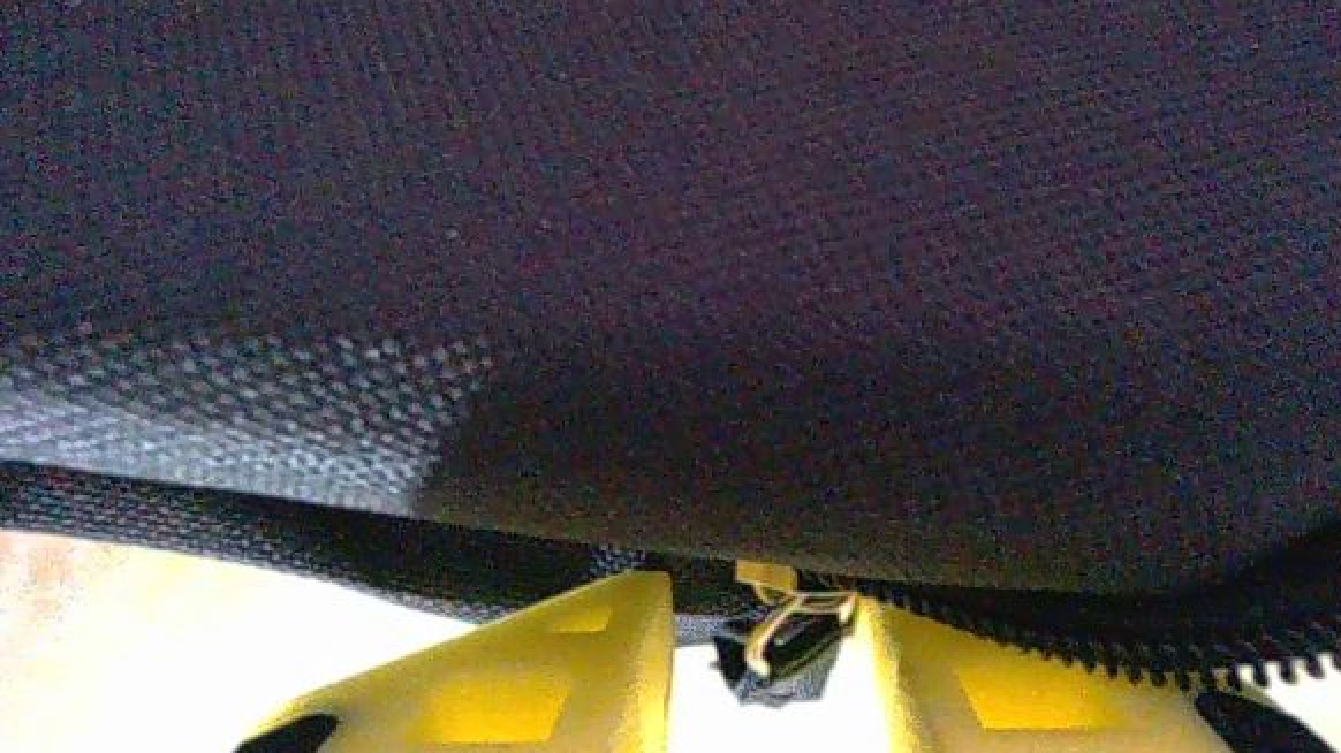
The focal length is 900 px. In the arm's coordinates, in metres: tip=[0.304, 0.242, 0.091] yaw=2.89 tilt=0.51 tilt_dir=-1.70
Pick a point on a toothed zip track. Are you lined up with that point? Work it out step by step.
Toothed zip track: pixel (1291, 659)
Spot straight below the gripper: (764, 587)
Error right in the picture ≈ 0.039 m
Error up in the picture ≈ 0.005 m (as if seen from straight overhead; perspective puts the point's pixel below the landing spot)
Picture right, in the arm's axes = (cos(yaw), sin(yaw)) = (cos(2.89), sin(2.89)) = (-0.969, 0.249)
Picture up, in the arm's axes = (-sin(yaw), cos(yaw)) = (-0.249, -0.969)
Move = error right × picture right + error up × picture up = 0.039 × (-0.969, 0.249) + 0.005 × (-0.249, -0.969) = (-0.039, 0.005) m
Goal = tip + move = (0.304, 0.242) + (-0.039, 0.005) = (0.265, 0.247) m
Distance to move = √((-0.039)² + 0.005²) = 0.039 m
Lined up (within 0.02 m)? 0.039 ≥ 0.02, so no
